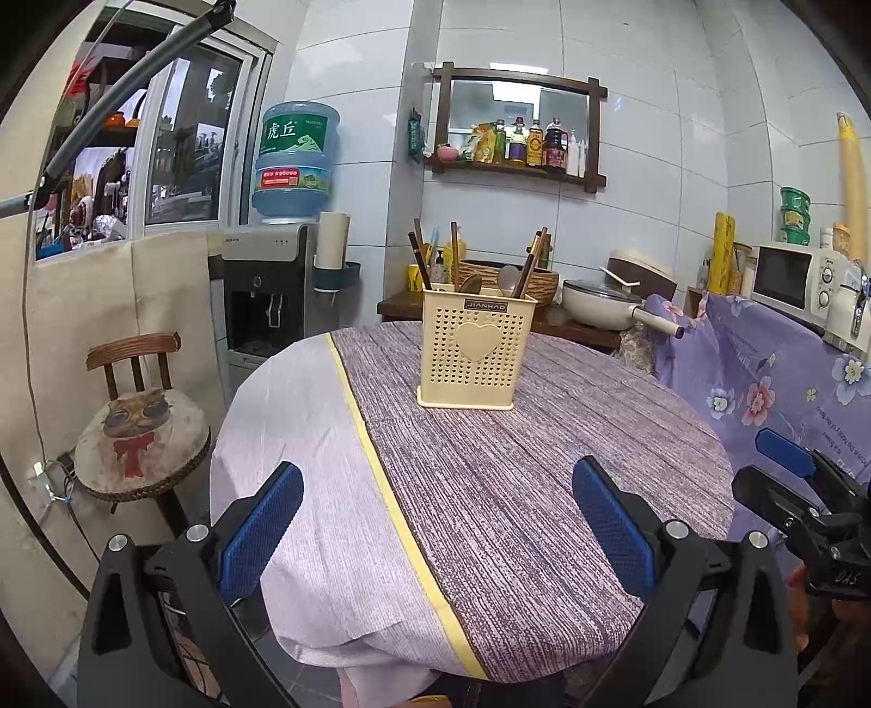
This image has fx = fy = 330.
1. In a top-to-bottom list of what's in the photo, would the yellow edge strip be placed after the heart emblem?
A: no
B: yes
B: yes
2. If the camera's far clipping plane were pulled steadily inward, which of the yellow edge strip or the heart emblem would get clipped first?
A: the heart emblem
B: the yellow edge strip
A: the heart emblem
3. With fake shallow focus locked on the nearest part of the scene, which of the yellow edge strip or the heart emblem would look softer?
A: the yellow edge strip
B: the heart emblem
B: the heart emblem
